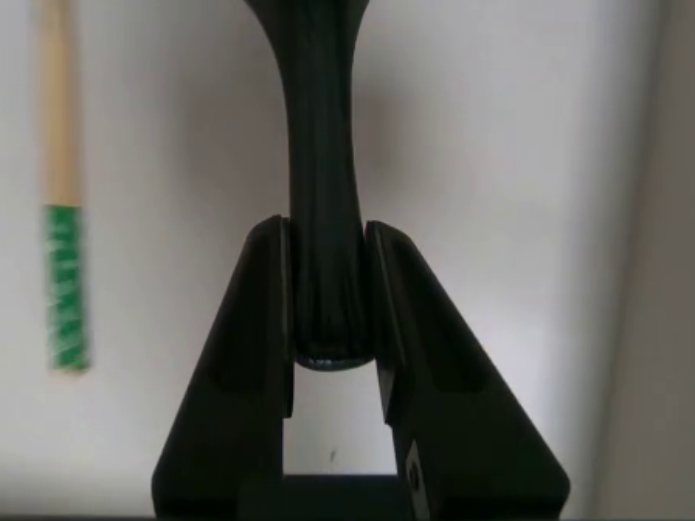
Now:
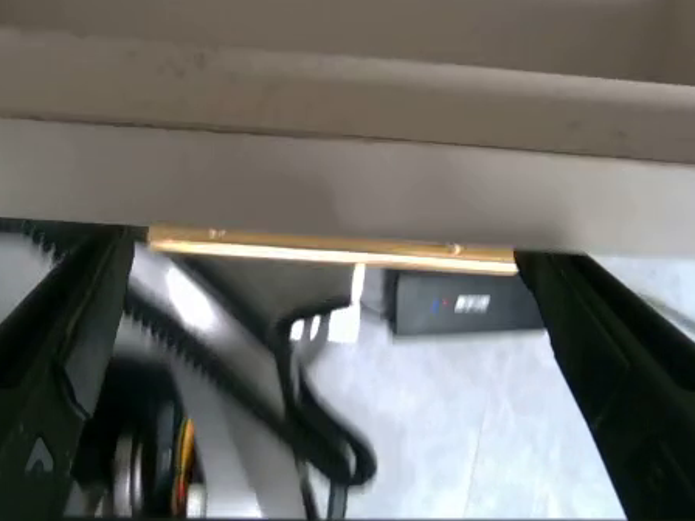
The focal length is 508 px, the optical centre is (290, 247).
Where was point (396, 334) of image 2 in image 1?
out of view
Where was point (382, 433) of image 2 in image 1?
out of view
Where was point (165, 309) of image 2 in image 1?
out of view
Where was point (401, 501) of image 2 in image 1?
out of view
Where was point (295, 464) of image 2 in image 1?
out of view
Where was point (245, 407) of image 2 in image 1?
out of view
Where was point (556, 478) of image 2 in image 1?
out of view
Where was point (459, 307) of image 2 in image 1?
out of view
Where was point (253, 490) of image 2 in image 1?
out of view
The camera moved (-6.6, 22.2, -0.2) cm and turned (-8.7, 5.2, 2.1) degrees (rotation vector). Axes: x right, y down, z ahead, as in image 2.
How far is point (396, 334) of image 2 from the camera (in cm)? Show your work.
Match in image 1: out of view, so can't triangulate
Depth by eye ≈ 74.6 cm
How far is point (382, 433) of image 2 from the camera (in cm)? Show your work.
Match in image 1: out of view, so can't triangulate
Depth by eye ≈ 85.0 cm
